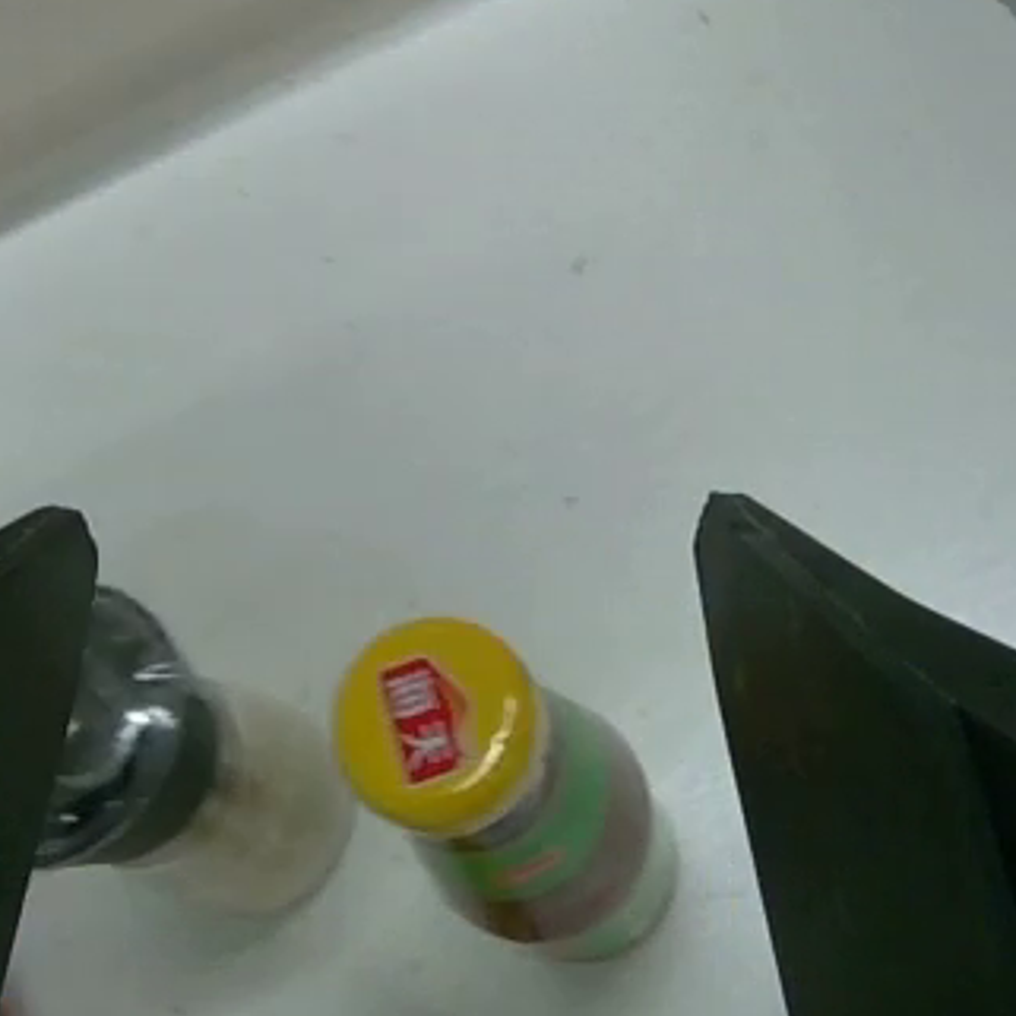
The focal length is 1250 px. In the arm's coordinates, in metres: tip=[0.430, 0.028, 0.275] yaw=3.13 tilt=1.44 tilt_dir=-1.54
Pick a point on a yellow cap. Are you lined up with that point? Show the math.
Yellow cap: pixel (438, 704)
Where the gripper would land, going straight down: (490, 662)
Error right in the image ≈ -0.008 m
Error up in the image ≈ -0.006 m
Image right, in the arm's axes = (cos(yaw), sin(yaw)) = (cos(3.13), sin(3.13)) = (-1.000, 0.012)
Image up, in the arm's axes = (-sin(yaw), cos(yaw)) = (-0.012, -1.000)
Move = error right × image right + error up × image up = -0.008 × (-1.000, 0.012) + (-0.006) × (-0.012, -1.000) = (0.008, 0.006) m
Goal = tip + move = (0.430, 0.028) + (0.008, 0.006) = (0.438, 0.034) m
Distance to move = √(0.008² + 0.006²) = 0.010 m
Lined up (within 0.02 m)? 0.010 < 0.02, so yes
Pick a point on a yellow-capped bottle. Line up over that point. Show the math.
Yellow-capped bottle: pixel (523, 799)
Where the gripper would land, going straight down: (490, 662)
Error right in the image ≈ 0.001 m
Error up in the image ≈ -0.017 m
Image right, in the arm's axes = (cos(yaw), sin(yaw)) = (cos(3.13), sin(3.13)) = (-1.000, 0.012)
Image up, in the arm's axes = (-sin(yaw), cos(yaw)) = (-0.012, -1.000)
Move = error right × image right + error up × image up = 0.001 × (-1.000, 0.012) + (-0.017) × (-0.012, -1.000) = (-0.001, 0.017) m
Goal = tip + move = (0.430, 0.028) + (-0.001, 0.017) = (0.429, 0.045) m
Distance to move = √((-0.001)² + 0.017²) = 0.017 m
Lined up already (within 0.02 m)? 0.017 < 0.02, so yes
